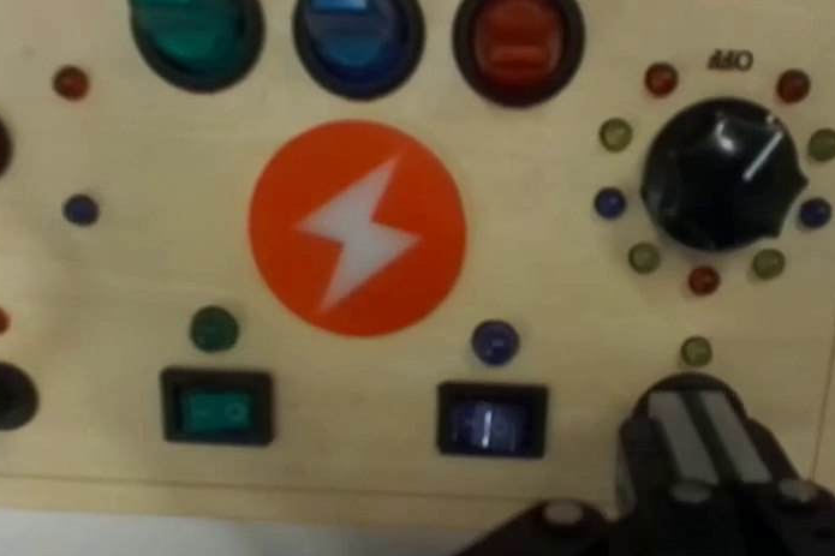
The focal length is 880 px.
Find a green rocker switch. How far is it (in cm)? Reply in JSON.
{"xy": [218, 410], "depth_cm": 16.8}
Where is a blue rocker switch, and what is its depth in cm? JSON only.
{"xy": [491, 422], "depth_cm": 16.7}
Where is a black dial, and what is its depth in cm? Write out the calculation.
Location: (721, 177)
Endpoints: (643, 201), (797, 149)
Size in pixels = sqrt((797 - 643)**2 + (201 - 149)**2) = 163 px
Actual size ~ 2.6 cm
Distance = focal length * actual size / size in pixels = 880 * 2.6 / 163 = 14.0 cm
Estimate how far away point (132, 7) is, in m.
0.145
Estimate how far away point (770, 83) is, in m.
0.150
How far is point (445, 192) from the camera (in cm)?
15.6
